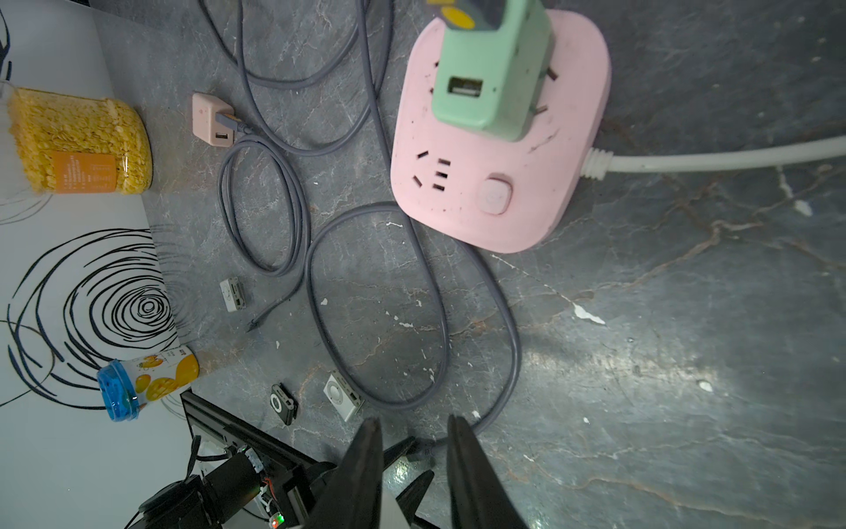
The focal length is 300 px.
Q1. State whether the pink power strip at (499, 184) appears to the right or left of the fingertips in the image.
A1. Right

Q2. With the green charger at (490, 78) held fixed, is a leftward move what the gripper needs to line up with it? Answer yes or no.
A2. No

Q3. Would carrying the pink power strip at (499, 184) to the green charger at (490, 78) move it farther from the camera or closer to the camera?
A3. Closer

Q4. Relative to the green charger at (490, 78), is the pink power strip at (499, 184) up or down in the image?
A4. Down

